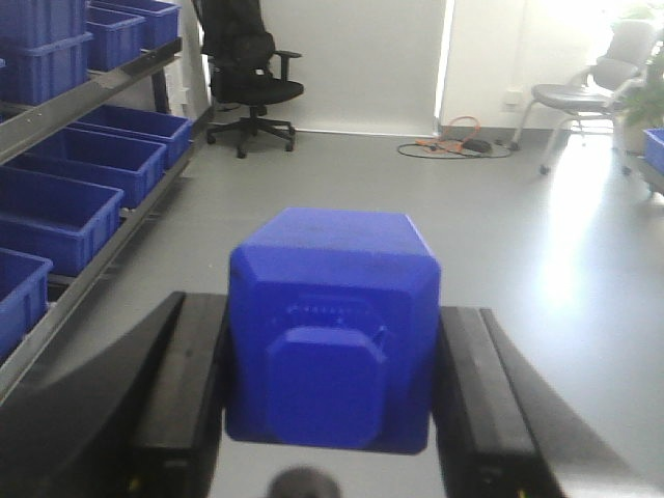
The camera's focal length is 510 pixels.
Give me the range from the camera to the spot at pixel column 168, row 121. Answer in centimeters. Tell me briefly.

The z-distance from the camera to the spot at pixel column 168, row 121 is 263 centimeters.

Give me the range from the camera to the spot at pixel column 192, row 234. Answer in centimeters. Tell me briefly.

The z-distance from the camera to the spot at pixel column 192, row 234 is 238 centimeters.

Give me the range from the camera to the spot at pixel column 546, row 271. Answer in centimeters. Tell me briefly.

The z-distance from the camera to the spot at pixel column 546, row 271 is 209 centimeters.

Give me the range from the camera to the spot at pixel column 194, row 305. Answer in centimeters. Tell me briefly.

The z-distance from the camera to the spot at pixel column 194, row 305 is 10 centimeters.

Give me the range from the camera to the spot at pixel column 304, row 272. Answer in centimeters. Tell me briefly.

The z-distance from the camera to the spot at pixel column 304, row 272 is 9 centimeters.

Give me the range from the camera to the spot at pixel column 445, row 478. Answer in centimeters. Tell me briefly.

The z-distance from the camera to the spot at pixel column 445, row 478 is 9 centimeters.

